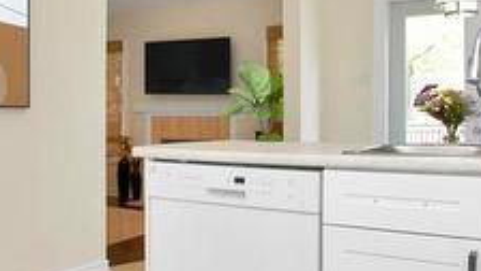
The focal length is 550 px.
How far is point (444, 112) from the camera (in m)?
1.975
